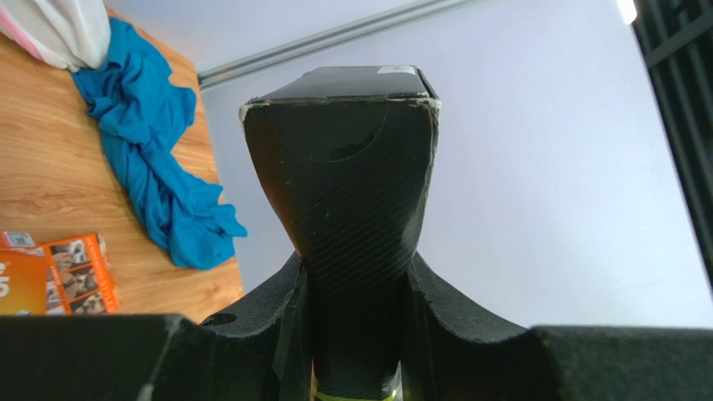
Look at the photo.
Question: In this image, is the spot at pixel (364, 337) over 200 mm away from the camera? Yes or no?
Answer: no

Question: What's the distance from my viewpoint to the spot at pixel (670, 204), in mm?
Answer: 731

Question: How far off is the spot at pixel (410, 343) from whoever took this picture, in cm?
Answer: 10.5

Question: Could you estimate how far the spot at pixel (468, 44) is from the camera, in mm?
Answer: 800

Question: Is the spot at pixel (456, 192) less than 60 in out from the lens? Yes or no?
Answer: yes

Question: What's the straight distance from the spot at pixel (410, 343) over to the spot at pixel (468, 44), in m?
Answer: 0.830

